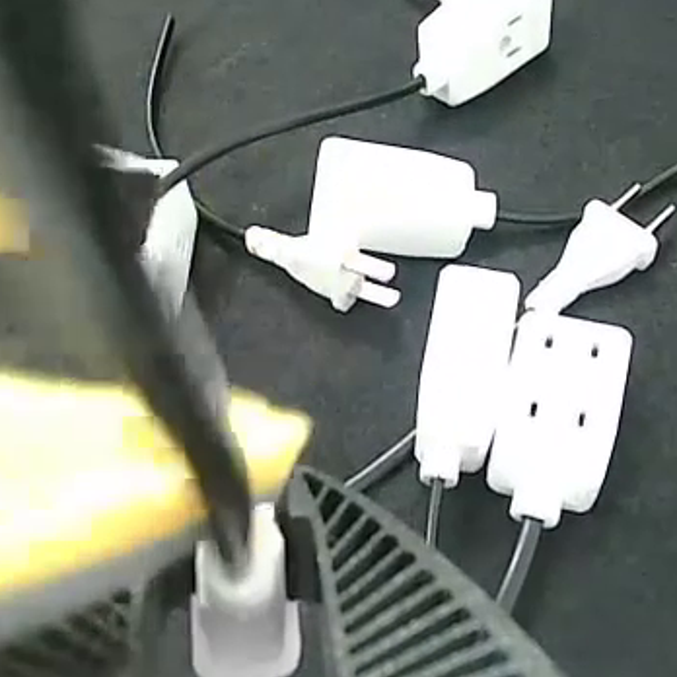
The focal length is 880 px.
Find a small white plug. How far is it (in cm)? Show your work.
Location: (609, 248)
Endpoints: (570, 237), (627, 274)
Size in the image = sqrt((627 - 570)^2 + (274 - 237)^2) = 68 px
Actual size ≈ 2.0 cm
Distance = focal length * actual size / size in the image = 880 * 2.0 / 68 = 25.9 cm
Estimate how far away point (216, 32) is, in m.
0.35
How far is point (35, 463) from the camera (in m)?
0.07
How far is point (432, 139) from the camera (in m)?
0.31
